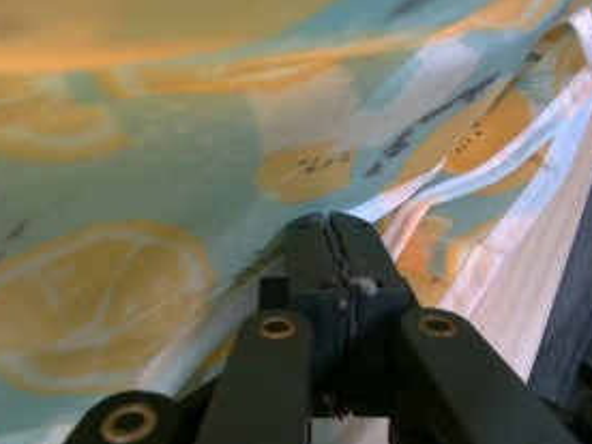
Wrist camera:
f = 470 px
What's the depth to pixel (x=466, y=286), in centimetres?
approximately 11.8cm
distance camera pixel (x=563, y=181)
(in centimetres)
approximately 14.4cm
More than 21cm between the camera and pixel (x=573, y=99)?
no
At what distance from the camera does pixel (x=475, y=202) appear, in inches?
approximately 5.0in
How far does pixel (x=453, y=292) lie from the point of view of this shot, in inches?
approximately 4.4in
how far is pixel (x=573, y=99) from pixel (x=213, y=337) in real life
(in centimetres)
approximately 12.2cm
